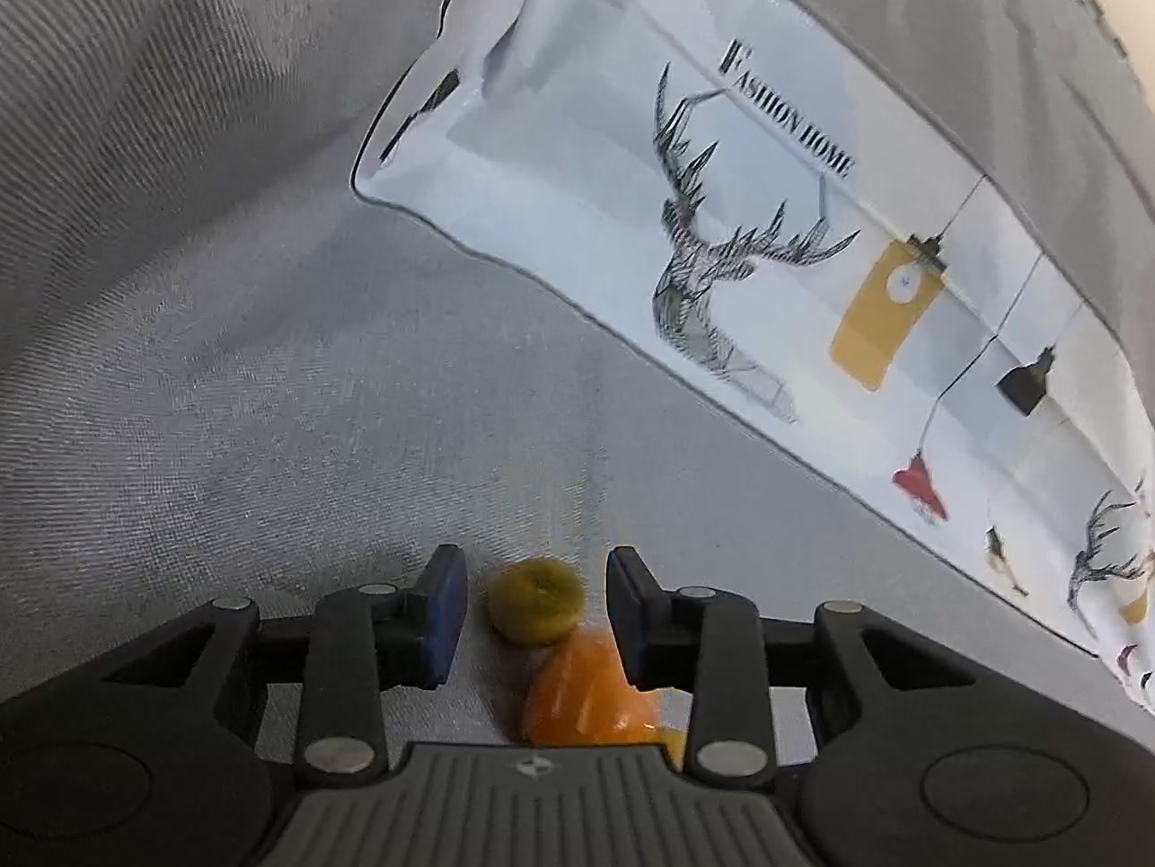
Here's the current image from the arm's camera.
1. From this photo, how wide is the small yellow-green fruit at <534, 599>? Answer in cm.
Roughly 2.8 cm.
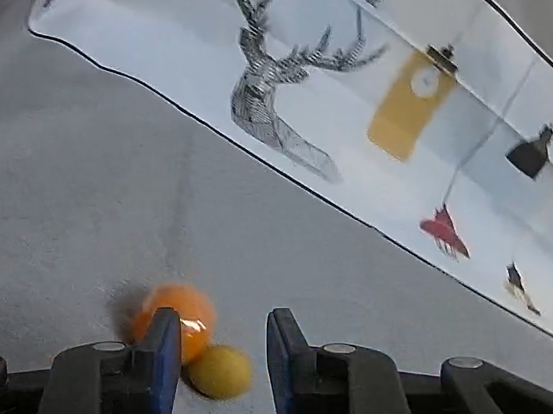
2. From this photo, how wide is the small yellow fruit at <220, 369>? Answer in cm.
Roughly 2.9 cm.
